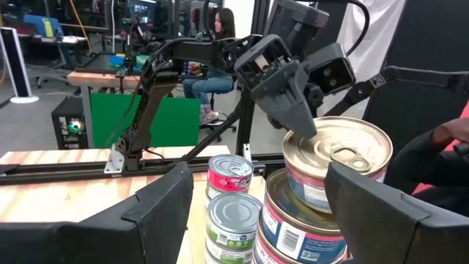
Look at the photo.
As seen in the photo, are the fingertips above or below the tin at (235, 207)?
Above.
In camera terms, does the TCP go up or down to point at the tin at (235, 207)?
Down.
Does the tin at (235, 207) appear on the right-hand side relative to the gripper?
No.
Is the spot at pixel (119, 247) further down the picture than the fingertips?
Yes.
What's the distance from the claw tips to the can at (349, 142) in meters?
Roughly 0.126 metres.
